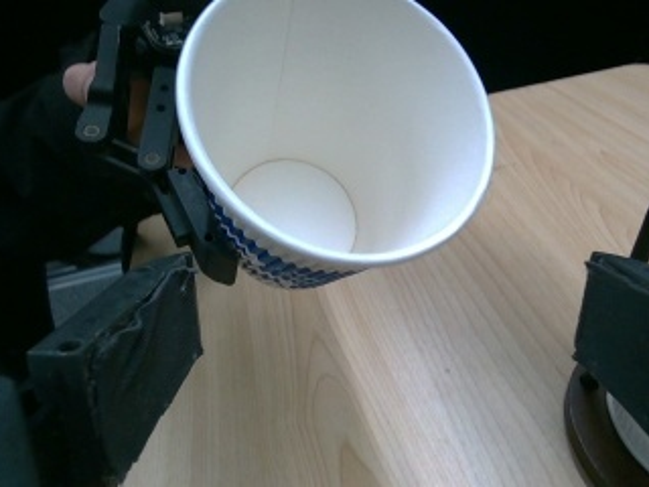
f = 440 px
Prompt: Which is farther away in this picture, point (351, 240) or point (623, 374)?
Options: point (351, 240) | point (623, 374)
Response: point (351, 240)

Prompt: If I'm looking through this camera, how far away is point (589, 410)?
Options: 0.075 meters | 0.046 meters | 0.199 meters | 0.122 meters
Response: 0.199 meters

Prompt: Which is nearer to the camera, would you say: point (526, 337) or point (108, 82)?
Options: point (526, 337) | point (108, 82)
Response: point (108, 82)

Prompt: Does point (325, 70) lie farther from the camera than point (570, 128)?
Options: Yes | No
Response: No

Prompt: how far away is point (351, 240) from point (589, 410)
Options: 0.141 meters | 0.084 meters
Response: 0.141 meters

